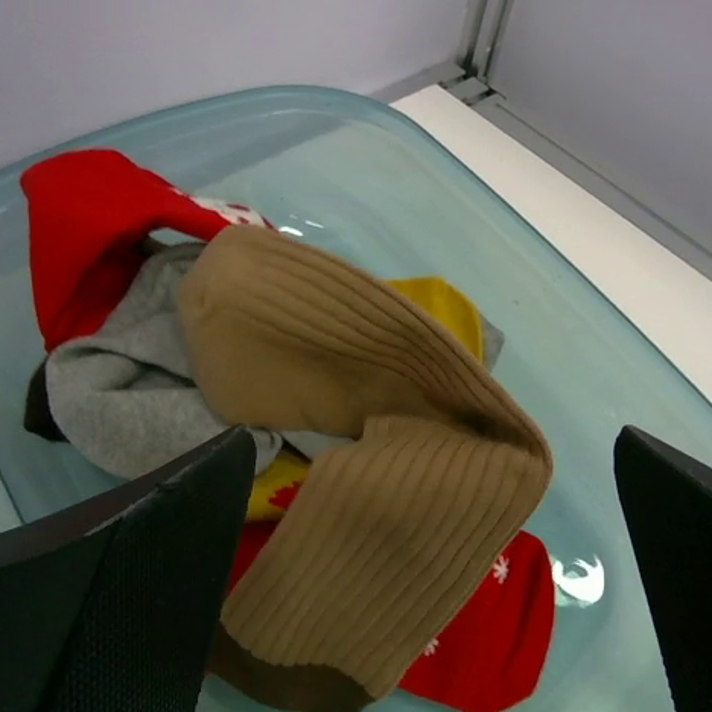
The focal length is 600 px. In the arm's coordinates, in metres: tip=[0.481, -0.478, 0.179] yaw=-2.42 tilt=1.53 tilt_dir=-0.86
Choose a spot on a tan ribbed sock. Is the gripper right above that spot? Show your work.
Tan ribbed sock: pixel (403, 516)
Going straight down, the gripper lands at: (389, 568)
Error right in the picture ≈ 0.003 m
Error up in the picture ≈ 0.016 m
Picture right, in the arm's axes = (cos(yaw), sin(yaw)) = (cos(-2.42), sin(-2.42)) = (-0.751, -0.661)
Picture up, in the arm's axes = (-sin(yaw), cos(yaw)) = (0.661, -0.751)
Move = error right × picture right + error up × picture up = 0.003 × (-0.751, -0.661) + 0.016 × (0.661, -0.751) = (0.008, -0.014) m
New position = tip + move = (0.481, -0.478) + (0.008, -0.014) = (0.489, -0.492) m
Length of the move = √(0.008² + (-0.014)²) = 0.016 m
Lined up (within 0.02 m)? 0.016 < 0.02, so yes
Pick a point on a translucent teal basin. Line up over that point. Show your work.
Translucent teal basin: pixel (329, 163)
Going straight down, the gripper lands at: (389, 568)
Error right in the picture ≈ -0.052 m
Error up in the picture ≈ 0.292 m
Picture right, in the arm's axes = (cos(yaw), sin(yaw)) = (cos(-2.42), sin(-2.42)) = (-0.751, -0.661)
Picture up, in the arm's axes = (-sin(yaw), cos(yaw)) = (0.661, -0.751)
Move = error right × picture right + error up × picture up = -0.052 × (-0.751, -0.661) + 0.292 × (0.661, -0.751) = (0.232, -0.185) m
New position = tip + move = (0.481, -0.478) + (0.232, -0.185) = (0.713, -0.663) m
Length of the move = √(0.232² + (-0.185)²) = 0.297 m
Lined up before the move (within 0.02 m)? 0.297 ≥ 0.02, so no
